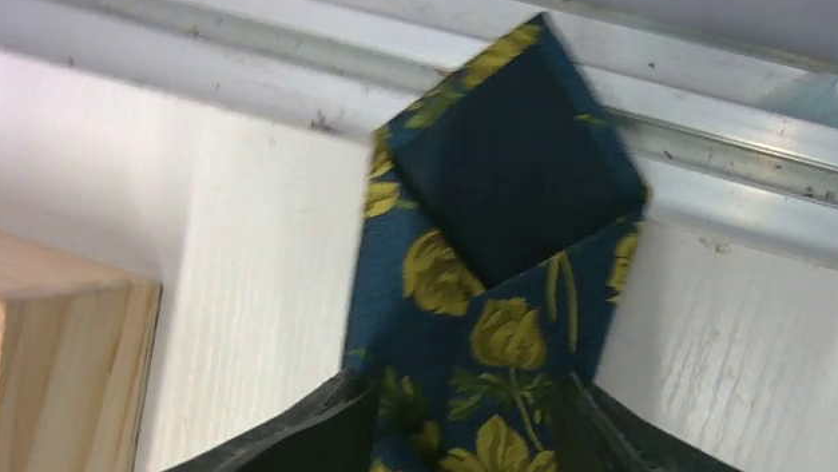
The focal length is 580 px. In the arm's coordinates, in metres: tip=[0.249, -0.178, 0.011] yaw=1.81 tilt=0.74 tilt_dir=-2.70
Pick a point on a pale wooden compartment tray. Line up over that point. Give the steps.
Pale wooden compartment tray: pixel (62, 312)
Going straight down, the gripper lands at: (461, 381)
Gap right in the image ≈ -0.091 m
Gap up in the image ≈ 0.019 m
Image right, in the arm's axes = (cos(yaw), sin(yaw)) = (cos(1.81), sin(1.81)) = (-0.237, 0.972)
Image up, in the arm's axes = (-sin(yaw), cos(yaw)) = (-0.972, -0.237)
Move = gap right · image right + gap up · image up = -0.091 · (-0.237, 0.972) + 0.019 · (-0.972, -0.237) = (0.003, -0.093) m
Target = tip + move = (0.249, -0.178) + (0.003, -0.093) = (0.252, -0.271) m
Length of the move = √(0.003² + (-0.093)²) = 0.093 m
Already lined up (within 0.02 m)? 0.093 ≥ 0.02, so no
